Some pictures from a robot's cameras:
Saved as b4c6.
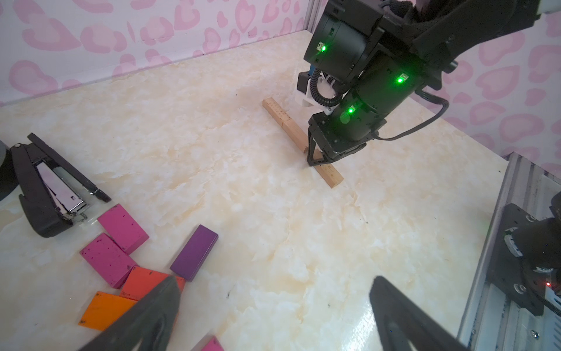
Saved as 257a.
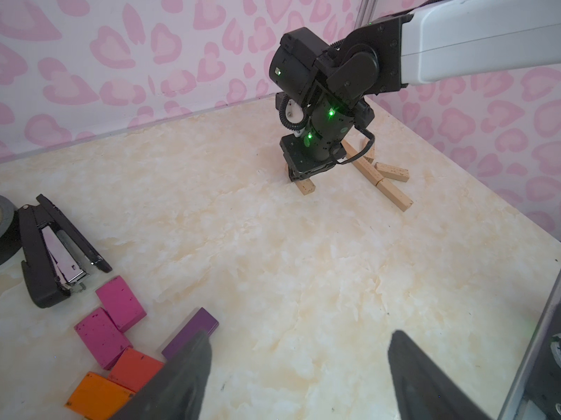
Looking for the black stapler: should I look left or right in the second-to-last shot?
left
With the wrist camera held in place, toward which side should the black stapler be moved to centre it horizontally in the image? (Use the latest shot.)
right
